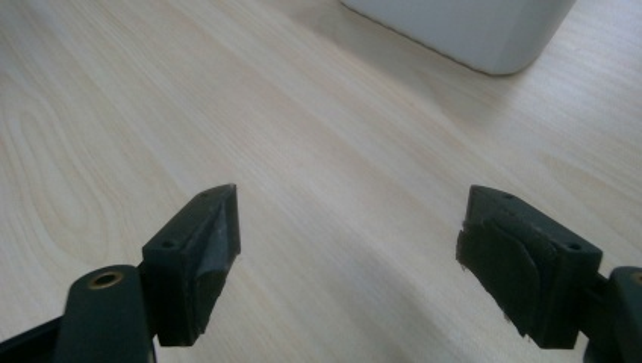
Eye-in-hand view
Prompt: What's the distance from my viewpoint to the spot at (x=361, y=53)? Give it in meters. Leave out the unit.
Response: 0.215

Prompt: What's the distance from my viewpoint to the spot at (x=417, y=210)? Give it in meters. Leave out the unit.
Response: 0.158

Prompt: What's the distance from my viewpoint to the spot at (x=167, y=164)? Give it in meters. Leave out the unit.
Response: 0.180

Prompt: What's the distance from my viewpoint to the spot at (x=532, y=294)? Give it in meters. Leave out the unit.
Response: 0.070

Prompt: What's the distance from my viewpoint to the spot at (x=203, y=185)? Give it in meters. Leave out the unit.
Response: 0.171

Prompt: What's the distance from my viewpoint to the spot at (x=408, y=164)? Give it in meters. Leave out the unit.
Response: 0.171

